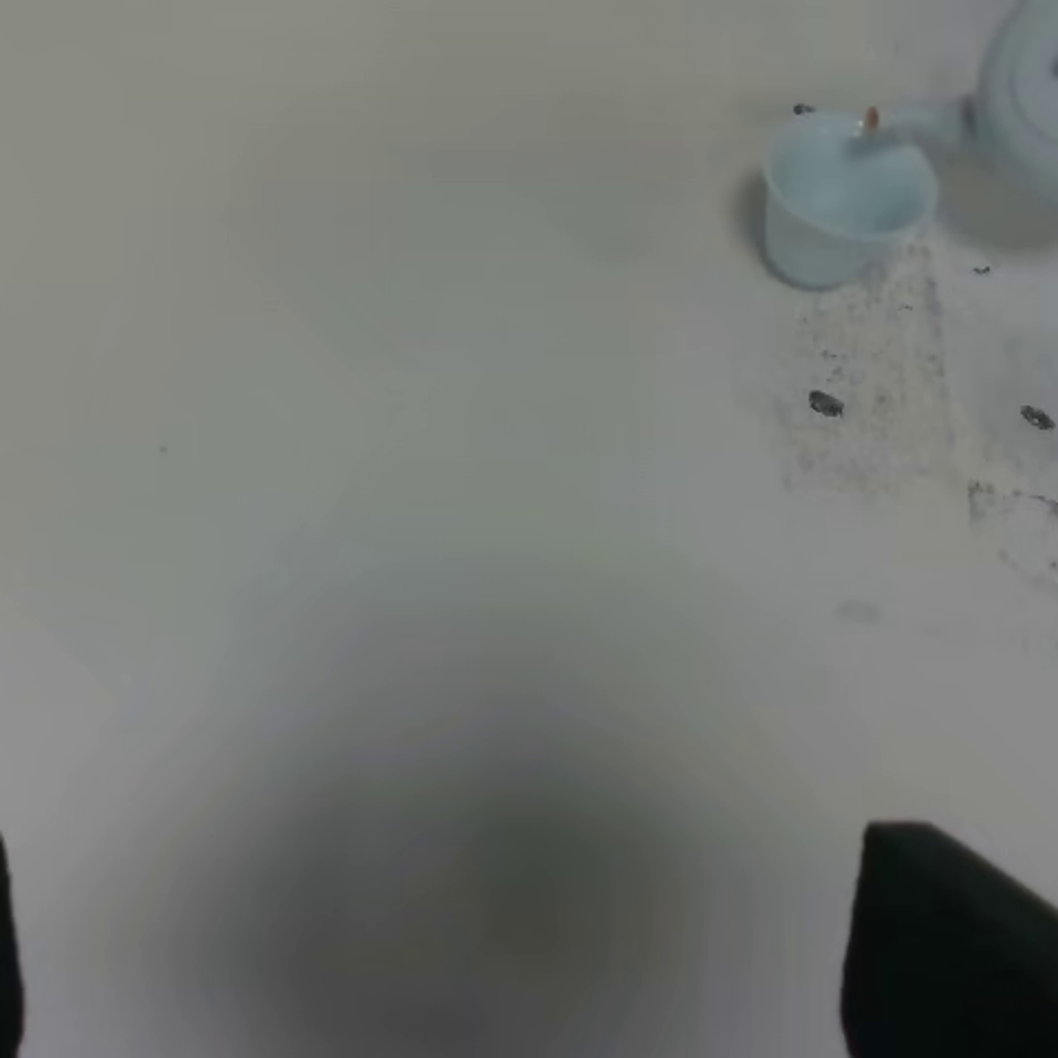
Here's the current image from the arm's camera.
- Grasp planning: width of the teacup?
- 56 mm
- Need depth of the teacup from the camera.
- 478 mm
